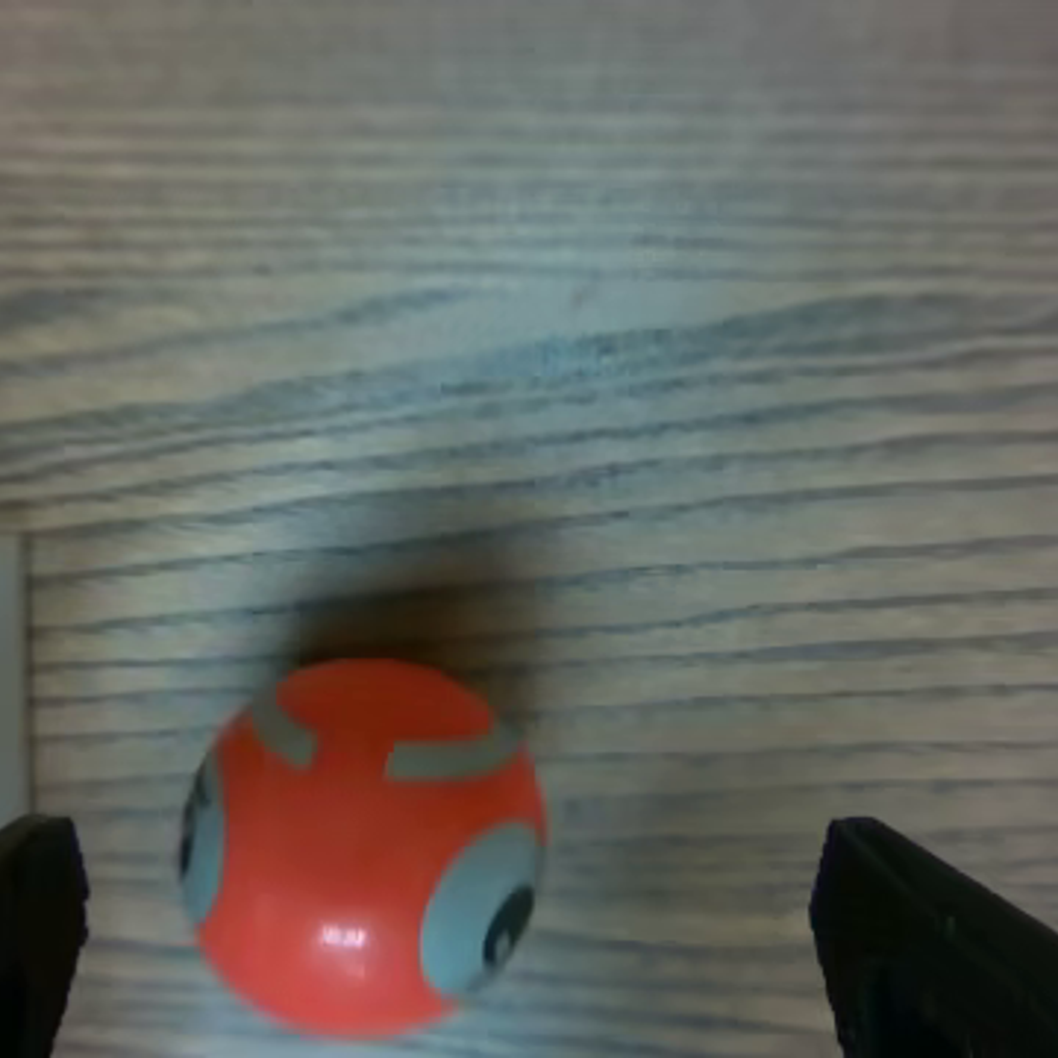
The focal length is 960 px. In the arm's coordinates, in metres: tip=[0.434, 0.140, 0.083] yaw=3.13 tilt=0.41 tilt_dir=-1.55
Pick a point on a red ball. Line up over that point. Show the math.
Red ball: at (365, 806)
Going straight down, the gripper lands at: (435, 764)
Error right in the picture ≈ -0.009 m
Error up in the picture ≈ -0.005 m
Picture right, in the arm's axes = (cos(yaw), sin(yaw)) = (cos(3.13), sin(3.13)) = (-1.000, 0.012)
Picture up, in the arm's axes = (-sin(yaw), cos(yaw)) = (-0.012, -1.000)
Move = error right · picture right + error up · picture up = -0.009 · (-1.000, 0.012) + (-0.005) · (-0.012, -1.000) = (0.009, 0.005) m
New position = tip + move = (0.434, 0.140) + (0.009, 0.005) = (0.443, 0.145) m
Length of the move = √(0.009² + 0.005²) = 0.010 m
Lined up to begin with (within 0.02 m)? 0.010 < 0.02, so yes
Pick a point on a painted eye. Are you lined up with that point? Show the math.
Painted eye: at (477, 915)
Going straight down, the gripper lands at: (435, 764)
Error right in the picture ≈ 0.006 m
Error up in the picture ≈ -0.021 m
Picture right, in the arm's axes = (cos(yaw), sin(yaw)) = (cos(3.13), sin(3.13)) = (-1.000, 0.012)
Picture up, in the arm's axes = (-sin(yaw), cos(yaw)) = (-0.012, -1.000)
Move = error right · picture right + error up · picture up = 0.006 · (-1.000, 0.012) + (-0.021) · (-0.012, -1.000) = (-0.006, 0.021) m
New position = tip + move = (0.434, 0.140) + (-0.006, 0.021) = (0.428, 0.161) m
Length of the move = √((-0.006)² + 0.021²) = 0.022 m
Lined up (within 0.02 m)? 0.022 ≥ 0.02, so no
